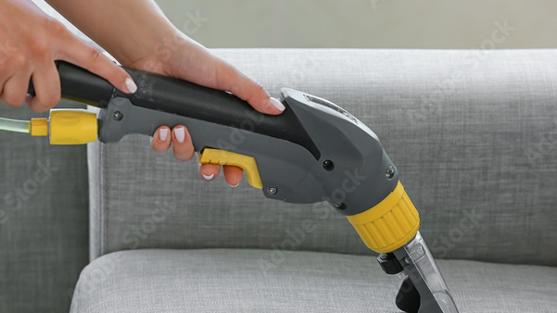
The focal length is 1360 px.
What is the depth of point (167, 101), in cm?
126.3
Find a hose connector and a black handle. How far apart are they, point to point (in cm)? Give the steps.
Hose connector: at (66, 127), depth ≈ 125.7 cm
Black handle: at (182, 102), depth ≈ 126.9 cm
Difference across the image ≈ 10.9 cm
Depth difference = 126.9 - 125.7 = 1.2 cm
Straight-line distance = √(difference across the image² + depth difference²) = √(10.9² + 1.2²) = 11.0 cm
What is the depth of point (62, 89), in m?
1.24
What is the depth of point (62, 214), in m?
1.70
